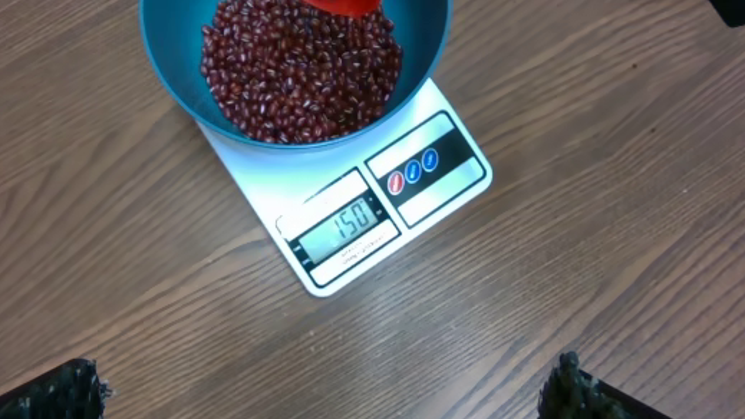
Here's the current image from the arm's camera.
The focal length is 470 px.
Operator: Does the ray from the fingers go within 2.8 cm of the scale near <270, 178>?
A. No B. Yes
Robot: A.
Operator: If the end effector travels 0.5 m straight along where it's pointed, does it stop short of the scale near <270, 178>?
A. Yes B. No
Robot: B.
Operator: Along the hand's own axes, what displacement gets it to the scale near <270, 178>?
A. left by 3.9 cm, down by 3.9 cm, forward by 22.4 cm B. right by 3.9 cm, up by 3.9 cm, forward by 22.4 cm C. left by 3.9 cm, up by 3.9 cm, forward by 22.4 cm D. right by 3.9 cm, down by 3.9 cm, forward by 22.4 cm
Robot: A.
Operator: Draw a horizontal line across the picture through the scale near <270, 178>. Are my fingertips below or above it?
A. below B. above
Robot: A.
